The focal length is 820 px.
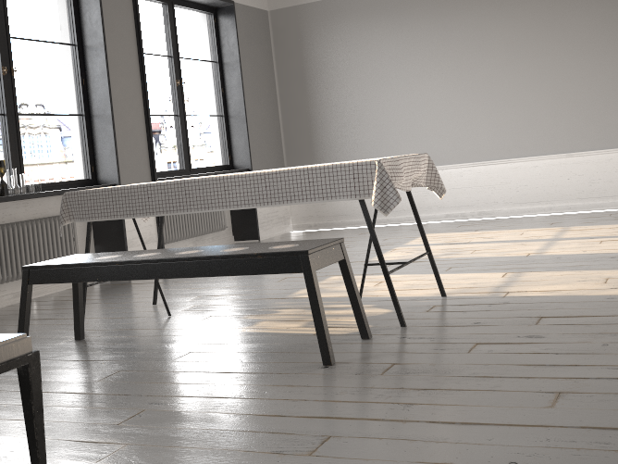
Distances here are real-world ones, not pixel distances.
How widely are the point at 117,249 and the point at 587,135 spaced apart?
15.6ft

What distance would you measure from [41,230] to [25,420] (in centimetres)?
463

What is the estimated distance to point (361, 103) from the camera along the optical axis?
9164 millimetres

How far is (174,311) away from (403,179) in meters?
1.77

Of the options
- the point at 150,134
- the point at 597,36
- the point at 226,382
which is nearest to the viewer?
the point at 226,382

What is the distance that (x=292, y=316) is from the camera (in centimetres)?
441

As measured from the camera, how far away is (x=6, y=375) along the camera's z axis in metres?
3.74

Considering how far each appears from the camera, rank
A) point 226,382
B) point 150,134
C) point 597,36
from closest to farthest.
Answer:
point 226,382, point 150,134, point 597,36

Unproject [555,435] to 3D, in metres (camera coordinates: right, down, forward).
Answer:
(0.67, 0.55, 2.32)

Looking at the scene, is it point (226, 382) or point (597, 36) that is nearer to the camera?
point (226, 382)

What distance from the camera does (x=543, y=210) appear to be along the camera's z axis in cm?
848

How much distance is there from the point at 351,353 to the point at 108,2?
4515 mm

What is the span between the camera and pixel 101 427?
282cm

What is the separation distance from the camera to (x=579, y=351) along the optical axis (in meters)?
3.13

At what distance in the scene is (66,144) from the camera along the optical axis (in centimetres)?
5124

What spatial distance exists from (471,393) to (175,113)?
5.84m

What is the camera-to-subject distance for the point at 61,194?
6.16 m

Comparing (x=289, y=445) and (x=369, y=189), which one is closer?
(x=289, y=445)

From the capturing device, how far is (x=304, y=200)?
3933mm

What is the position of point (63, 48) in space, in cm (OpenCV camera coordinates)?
(-210, -156, 685)

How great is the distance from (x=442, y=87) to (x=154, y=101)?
53584 mm

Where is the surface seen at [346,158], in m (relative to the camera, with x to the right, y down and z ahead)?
(0.43, -0.84, 9.33)

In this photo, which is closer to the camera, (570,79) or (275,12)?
(570,79)
